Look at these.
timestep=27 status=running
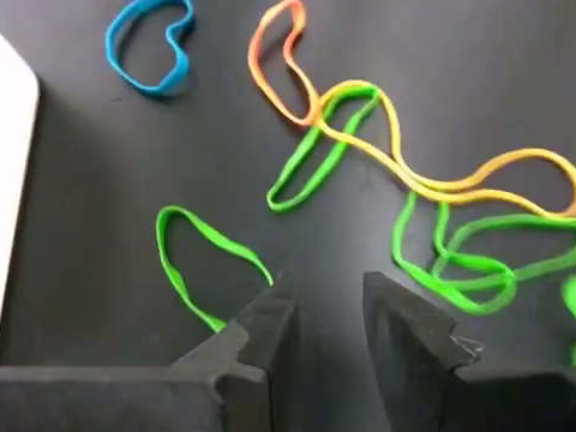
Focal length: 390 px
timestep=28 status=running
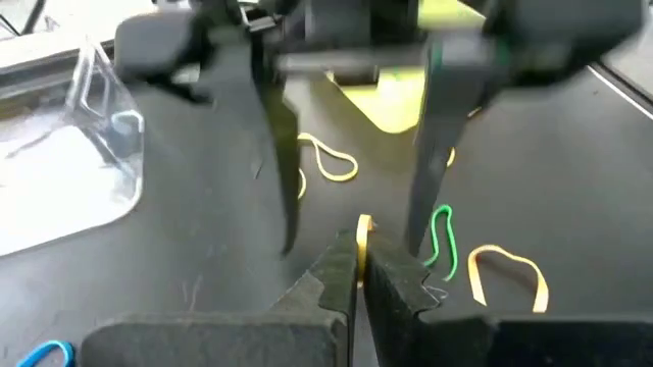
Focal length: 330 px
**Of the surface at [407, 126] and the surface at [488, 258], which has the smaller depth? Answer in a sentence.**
Of the surface at [407, 126] and the surface at [488, 258], the camera is closer to the surface at [488, 258].

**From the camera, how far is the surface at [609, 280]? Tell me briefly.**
The surface at [609, 280] sits 22.3 centimetres from the camera.

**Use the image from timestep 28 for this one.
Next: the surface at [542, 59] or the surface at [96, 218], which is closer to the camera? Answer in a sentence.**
Depth-wise, of the surface at [542, 59] and the surface at [96, 218], the nearer is the surface at [542, 59].

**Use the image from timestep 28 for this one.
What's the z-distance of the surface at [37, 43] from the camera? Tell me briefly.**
The depth at the surface at [37, 43] is 43.7 centimetres.

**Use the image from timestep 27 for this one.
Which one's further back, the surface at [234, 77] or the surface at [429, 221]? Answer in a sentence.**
Comparing the surface at [234, 77] with the surface at [429, 221], the object at greater depth is the surface at [234, 77].

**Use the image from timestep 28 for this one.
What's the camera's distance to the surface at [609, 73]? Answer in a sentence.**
The z-distance from the camera to the surface at [609, 73] is 33.2 centimetres.

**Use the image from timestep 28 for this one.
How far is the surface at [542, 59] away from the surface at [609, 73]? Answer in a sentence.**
The surface at [542, 59] and the surface at [609, 73] are 29.8 centimetres apart.

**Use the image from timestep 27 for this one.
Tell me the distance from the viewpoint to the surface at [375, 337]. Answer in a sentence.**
The surface at [375, 337] lies at roughly 9.4 centimetres from the camera.

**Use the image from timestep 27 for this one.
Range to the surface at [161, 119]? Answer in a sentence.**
The photo places the surface at [161, 119] at a depth of 20.6 centimetres.

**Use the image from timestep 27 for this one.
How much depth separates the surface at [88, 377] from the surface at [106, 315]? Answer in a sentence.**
From the camera, the surface at [106, 315] is more distant than the surface at [88, 377] by 14.5 centimetres.

